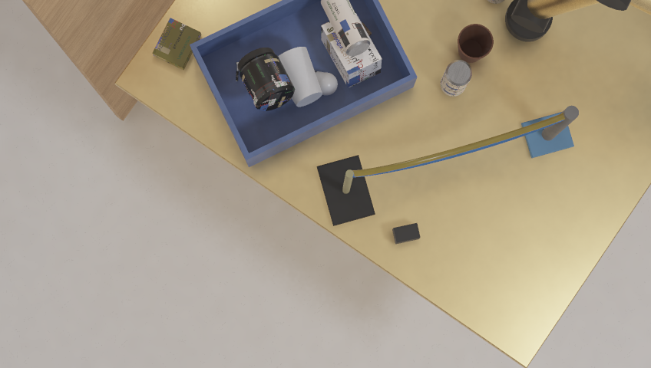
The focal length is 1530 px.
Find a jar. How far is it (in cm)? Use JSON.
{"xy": [266, 79], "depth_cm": 299.6}
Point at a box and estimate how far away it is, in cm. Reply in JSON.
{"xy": [176, 44], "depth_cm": 315.2}
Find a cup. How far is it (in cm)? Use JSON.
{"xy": [474, 43], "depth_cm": 318.4}
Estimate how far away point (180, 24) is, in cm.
315.7
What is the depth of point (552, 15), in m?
2.98
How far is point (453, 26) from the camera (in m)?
3.19
